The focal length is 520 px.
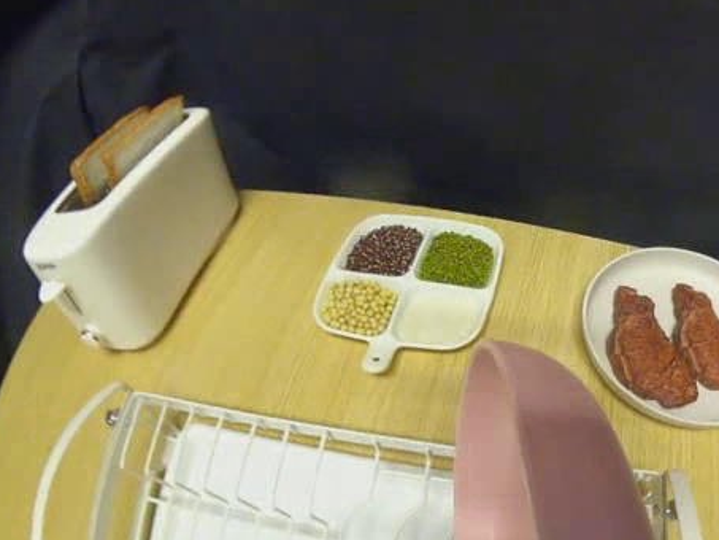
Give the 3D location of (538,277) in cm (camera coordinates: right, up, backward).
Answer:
(16.2, -0.7, -45.4)

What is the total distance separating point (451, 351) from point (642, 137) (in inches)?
11.78

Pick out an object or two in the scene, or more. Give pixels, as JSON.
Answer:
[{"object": "upright pink plate", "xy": [542, 523]}]

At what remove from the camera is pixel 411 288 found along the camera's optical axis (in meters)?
0.442

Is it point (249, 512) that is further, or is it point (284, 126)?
point (284, 126)

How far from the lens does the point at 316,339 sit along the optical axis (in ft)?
1.425

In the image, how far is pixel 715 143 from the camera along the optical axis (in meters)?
0.407

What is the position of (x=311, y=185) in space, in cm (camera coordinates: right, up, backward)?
(-7.5, 13.2, -71.7)

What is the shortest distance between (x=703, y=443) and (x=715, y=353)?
0.092 metres

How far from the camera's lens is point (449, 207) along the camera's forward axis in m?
0.632

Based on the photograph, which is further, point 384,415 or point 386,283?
point 386,283

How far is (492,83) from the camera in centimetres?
49.0

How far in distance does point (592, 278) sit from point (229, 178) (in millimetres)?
394

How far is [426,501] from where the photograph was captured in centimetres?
31.1

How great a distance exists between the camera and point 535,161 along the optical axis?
0.533 m

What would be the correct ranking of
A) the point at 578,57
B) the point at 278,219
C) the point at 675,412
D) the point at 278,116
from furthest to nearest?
the point at 278,116 > the point at 278,219 > the point at 578,57 > the point at 675,412

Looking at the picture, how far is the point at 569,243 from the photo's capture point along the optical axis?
0.480 m

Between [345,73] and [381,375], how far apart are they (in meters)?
0.386
